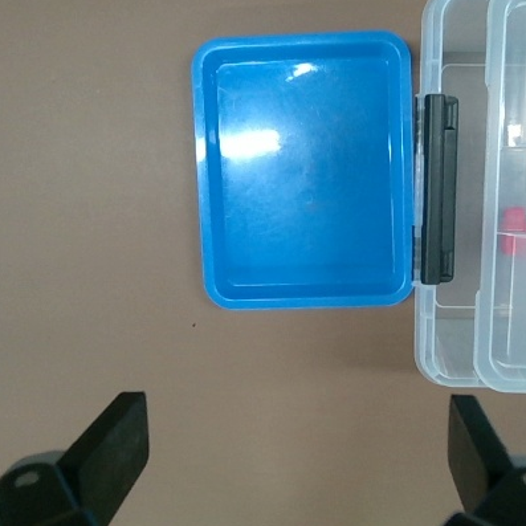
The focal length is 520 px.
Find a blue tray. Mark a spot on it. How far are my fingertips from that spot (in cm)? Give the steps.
Where the fingertips would meet: pixel (297, 425), depth ≈ 16.4 cm
Blue tray: pixel (300, 172), depth ≈ 65.1 cm
Ahead = object depth - fingertip depth = 65.1 - 16.4 = 48.7 cm
Right of the fingertips ≈ -2.7 cm
Down from the fingertips ≈ -13.6 cm
Total distance = sqrt(ahead^2 + right^2 + down^2) = sqrt(48.7^2 + (-2.7)^2 + (-13.6)^2) = 50.6 cm
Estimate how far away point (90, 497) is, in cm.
11.6
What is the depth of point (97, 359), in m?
0.68
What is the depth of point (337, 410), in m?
0.68
